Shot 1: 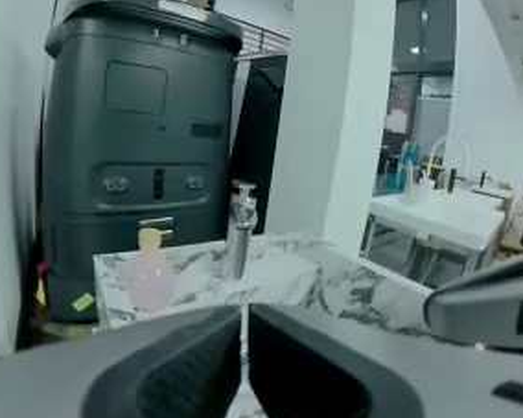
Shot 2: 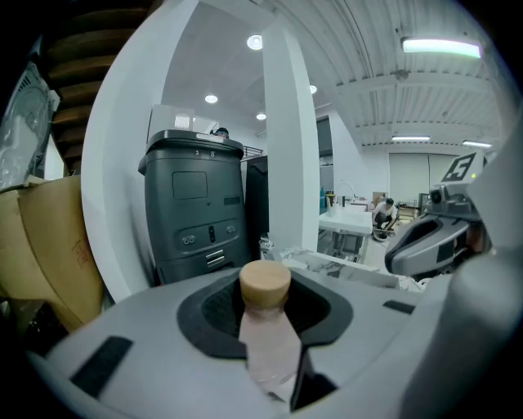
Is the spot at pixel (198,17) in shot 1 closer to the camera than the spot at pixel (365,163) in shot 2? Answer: yes
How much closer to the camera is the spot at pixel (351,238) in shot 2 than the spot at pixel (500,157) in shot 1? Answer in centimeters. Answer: 289
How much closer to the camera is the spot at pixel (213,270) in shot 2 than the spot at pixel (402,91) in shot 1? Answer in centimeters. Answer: 520
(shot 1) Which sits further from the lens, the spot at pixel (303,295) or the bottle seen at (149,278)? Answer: spot at pixel (303,295)
